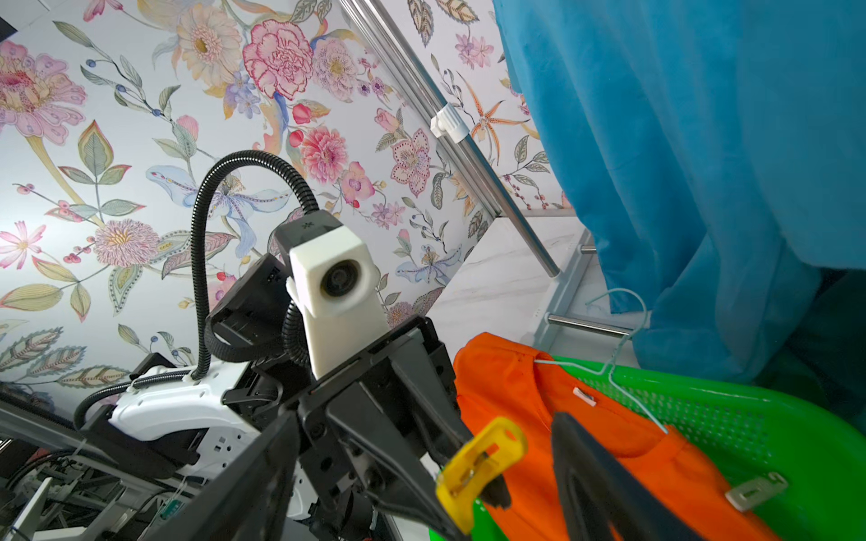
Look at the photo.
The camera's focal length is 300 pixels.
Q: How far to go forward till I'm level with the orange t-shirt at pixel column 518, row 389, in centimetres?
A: Along where the gripper points, the separation between its tips and the orange t-shirt at pixel column 518, row 389 is 24.0 cm.
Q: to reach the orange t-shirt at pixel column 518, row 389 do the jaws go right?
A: yep
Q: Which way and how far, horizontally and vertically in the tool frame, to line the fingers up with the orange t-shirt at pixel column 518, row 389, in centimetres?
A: In the gripper frame, pointing the fingers straight at the orange t-shirt at pixel column 518, row 389 calls for a shift of 13.1 cm to the right and 25.1 cm down.
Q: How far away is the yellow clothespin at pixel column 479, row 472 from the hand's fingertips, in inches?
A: The straight-line distance between the gripper tips and the yellow clothespin at pixel column 479, row 472 is 1.2 in.
